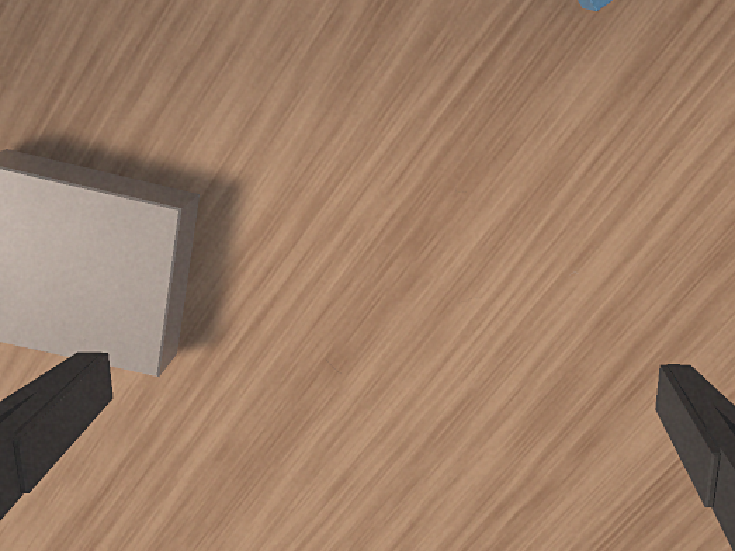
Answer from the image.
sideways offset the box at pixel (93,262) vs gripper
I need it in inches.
4.9 in to the left.
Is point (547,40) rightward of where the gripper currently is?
Yep.
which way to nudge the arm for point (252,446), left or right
Left.
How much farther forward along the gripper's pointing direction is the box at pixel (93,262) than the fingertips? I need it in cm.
15.3 cm.
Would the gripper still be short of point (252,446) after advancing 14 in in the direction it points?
Nope.
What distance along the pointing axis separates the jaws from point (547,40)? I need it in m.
0.167 m.
